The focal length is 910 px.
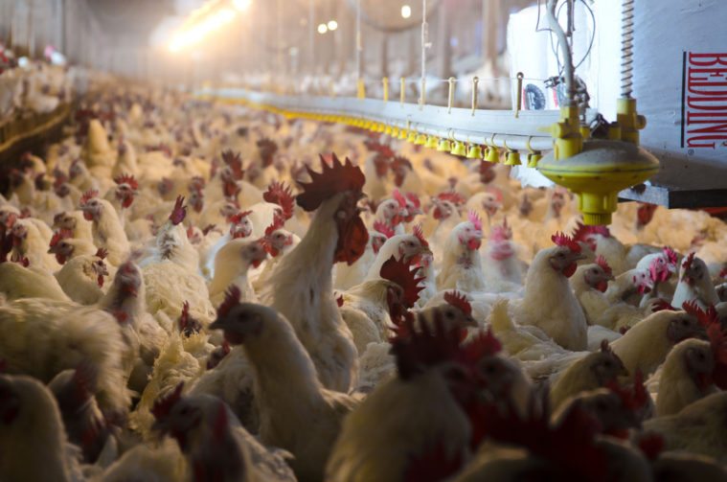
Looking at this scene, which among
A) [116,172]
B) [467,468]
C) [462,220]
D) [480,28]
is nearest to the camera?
[467,468]

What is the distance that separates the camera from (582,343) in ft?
13.8

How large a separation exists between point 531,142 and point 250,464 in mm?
1987

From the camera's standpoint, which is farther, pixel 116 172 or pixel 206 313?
pixel 116 172

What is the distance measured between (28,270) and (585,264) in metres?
2.91

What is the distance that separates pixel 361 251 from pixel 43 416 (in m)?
1.26

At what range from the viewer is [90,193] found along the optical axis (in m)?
5.94

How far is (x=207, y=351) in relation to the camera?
3605 mm

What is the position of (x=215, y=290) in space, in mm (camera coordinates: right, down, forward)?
(-715, 242, 4434)

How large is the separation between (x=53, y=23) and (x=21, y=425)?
23041 millimetres

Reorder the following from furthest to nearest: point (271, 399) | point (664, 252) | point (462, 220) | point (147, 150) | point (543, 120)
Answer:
1. point (147, 150)
2. point (462, 220)
3. point (664, 252)
4. point (543, 120)
5. point (271, 399)

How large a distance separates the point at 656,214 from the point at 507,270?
76.3 inches

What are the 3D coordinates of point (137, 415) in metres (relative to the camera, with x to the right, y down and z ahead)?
(-0.78, 0.60, 3.17)

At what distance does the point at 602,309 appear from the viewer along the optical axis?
190 inches

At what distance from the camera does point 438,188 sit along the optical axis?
29.3 feet

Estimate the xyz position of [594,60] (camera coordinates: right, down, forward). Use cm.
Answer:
(113, -88, 449)

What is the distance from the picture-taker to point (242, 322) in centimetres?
248

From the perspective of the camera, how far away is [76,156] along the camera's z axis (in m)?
10.6

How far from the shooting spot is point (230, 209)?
20.9ft

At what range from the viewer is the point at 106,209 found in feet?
18.2

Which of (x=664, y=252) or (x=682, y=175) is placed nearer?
(x=682, y=175)

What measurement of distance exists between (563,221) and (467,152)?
2.50 meters

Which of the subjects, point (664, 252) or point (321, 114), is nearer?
point (664, 252)
